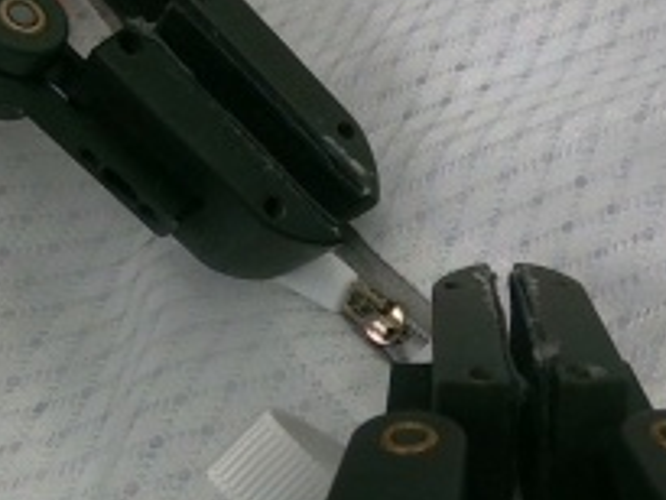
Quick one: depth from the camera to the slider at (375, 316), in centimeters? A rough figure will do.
12 cm
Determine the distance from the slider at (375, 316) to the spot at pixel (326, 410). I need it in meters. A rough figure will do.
0.02 m
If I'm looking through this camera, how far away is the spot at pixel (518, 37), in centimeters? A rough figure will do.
13 cm
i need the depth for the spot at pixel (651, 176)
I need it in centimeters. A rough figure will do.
11 cm
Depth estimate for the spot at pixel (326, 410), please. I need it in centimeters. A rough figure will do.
12 cm
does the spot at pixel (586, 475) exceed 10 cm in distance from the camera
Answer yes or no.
no
